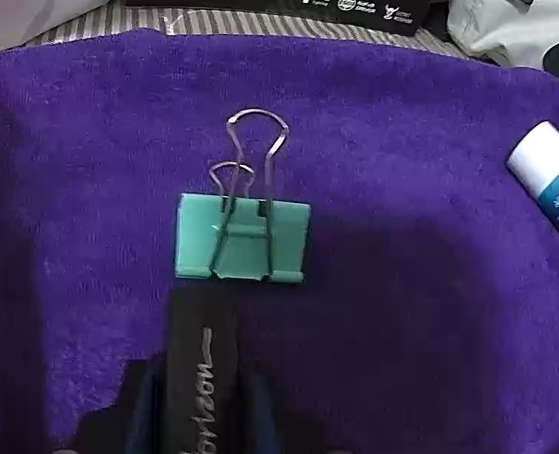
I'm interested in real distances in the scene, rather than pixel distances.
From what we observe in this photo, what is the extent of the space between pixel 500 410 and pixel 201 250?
0.124m

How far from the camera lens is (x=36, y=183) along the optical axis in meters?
0.142

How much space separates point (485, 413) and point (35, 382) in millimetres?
151

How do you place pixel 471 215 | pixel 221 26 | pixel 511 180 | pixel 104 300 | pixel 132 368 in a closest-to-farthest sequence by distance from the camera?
1. pixel 132 368
2. pixel 104 300
3. pixel 471 215
4. pixel 511 180
5. pixel 221 26

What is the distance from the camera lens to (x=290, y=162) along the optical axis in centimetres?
18.6

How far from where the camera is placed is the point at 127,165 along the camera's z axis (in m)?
0.162

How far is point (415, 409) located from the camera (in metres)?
0.136

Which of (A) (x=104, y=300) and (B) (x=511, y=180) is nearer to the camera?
(A) (x=104, y=300)

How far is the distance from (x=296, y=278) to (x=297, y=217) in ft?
0.066

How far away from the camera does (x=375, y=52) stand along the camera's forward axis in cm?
20.4

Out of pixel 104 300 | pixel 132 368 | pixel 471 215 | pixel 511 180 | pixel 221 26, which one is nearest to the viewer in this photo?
pixel 132 368

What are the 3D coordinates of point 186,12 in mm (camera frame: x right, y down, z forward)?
(-53, -136, 256)

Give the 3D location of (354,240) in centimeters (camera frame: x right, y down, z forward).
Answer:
(2.9, 0.5, 17.0)

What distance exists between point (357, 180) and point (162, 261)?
3.58 inches

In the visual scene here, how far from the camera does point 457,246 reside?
7.27 inches

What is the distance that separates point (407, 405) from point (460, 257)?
7.2cm

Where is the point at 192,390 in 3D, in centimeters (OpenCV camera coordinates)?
(-2.2, 4.3, 11.1)

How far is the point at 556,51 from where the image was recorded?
0.265 meters

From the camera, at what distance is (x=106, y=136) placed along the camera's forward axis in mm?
162

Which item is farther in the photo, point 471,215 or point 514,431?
point 471,215

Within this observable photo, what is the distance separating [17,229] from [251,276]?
0.260ft

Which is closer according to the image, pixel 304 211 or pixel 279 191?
pixel 304 211

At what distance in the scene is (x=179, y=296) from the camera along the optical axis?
0.421 ft
